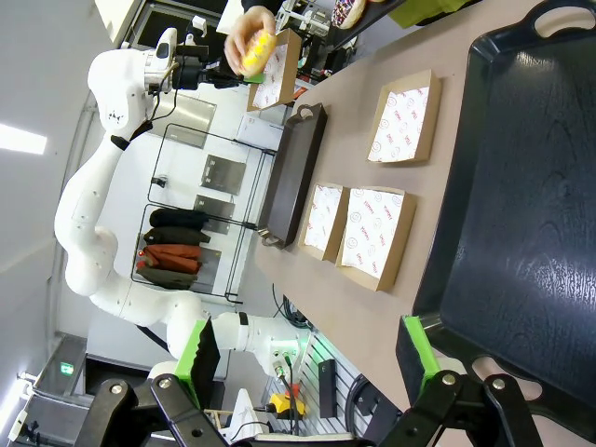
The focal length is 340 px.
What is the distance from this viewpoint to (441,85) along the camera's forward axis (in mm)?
448

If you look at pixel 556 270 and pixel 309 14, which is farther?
pixel 309 14

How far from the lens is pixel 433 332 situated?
351mm

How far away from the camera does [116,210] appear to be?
11.990 ft

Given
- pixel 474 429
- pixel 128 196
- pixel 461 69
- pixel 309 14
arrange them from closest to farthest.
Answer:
pixel 474 429 → pixel 461 69 → pixel 309 14 → pixel 128 196

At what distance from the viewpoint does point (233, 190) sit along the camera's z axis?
4.16 metres

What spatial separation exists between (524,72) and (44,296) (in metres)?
4.15

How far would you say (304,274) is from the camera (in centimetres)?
74.7

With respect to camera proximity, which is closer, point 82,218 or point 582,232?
point 582,232

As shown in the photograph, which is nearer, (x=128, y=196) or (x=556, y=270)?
(x=556, y=270)

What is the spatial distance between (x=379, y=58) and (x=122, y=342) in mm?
4181

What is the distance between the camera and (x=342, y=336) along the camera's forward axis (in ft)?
1.81

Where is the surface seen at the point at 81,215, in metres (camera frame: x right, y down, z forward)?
(-0.432, -0.030, 0.576)

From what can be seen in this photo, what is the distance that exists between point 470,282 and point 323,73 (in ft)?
10.03

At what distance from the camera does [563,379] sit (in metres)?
0.20

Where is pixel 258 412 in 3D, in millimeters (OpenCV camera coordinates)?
(-131, 585, 981)

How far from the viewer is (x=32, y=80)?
176.6 centimetres

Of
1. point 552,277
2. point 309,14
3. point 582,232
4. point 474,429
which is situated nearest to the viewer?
point 474,429

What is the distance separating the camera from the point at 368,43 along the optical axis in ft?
8.16

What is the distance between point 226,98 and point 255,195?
51.23 inches

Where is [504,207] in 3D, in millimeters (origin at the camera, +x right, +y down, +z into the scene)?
(217, -25, 312)

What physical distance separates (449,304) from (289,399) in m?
0.68

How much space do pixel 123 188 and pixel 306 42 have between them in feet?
8.69
